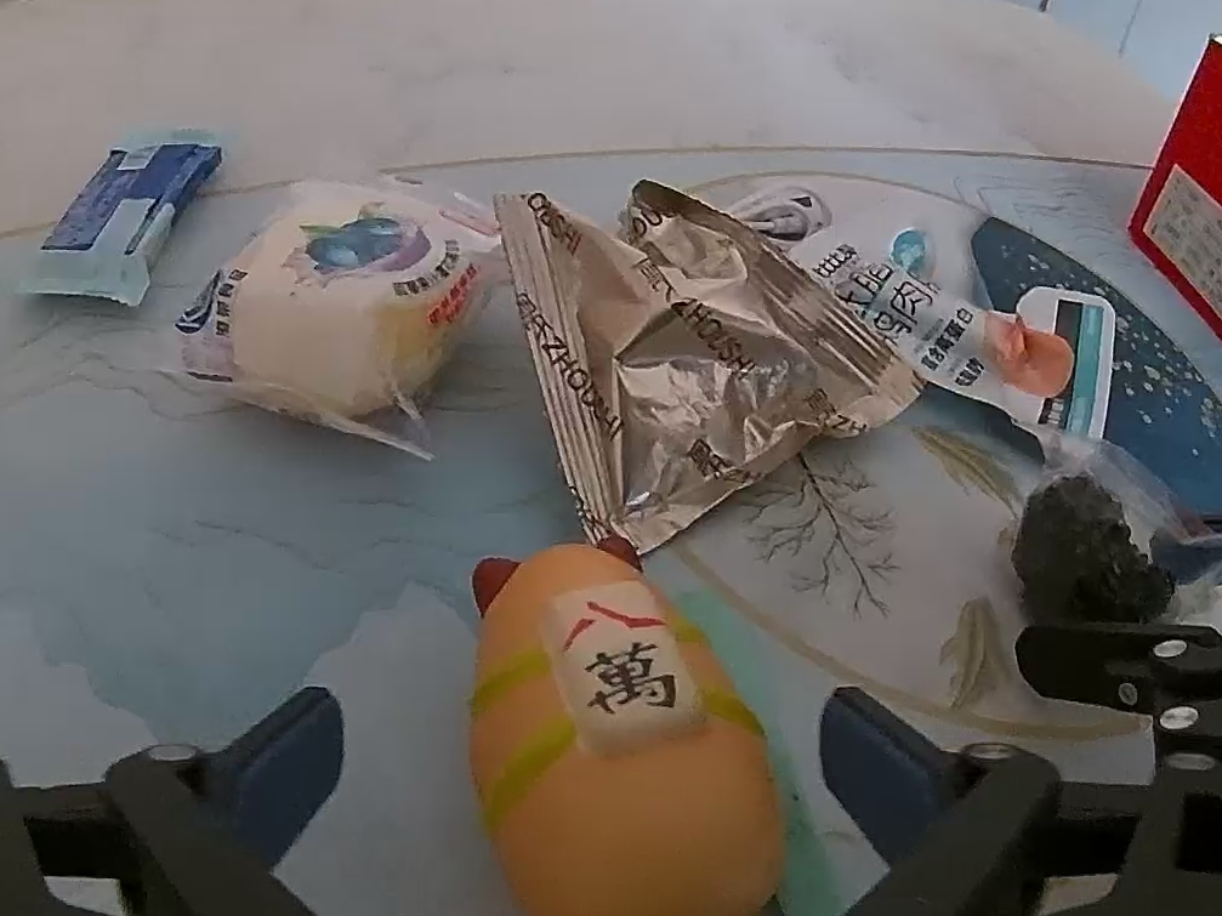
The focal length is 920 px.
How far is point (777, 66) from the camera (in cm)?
42.2
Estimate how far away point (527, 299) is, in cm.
22.0
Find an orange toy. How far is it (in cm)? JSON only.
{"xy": [623, 775], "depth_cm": 12.8}
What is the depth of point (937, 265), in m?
0.315
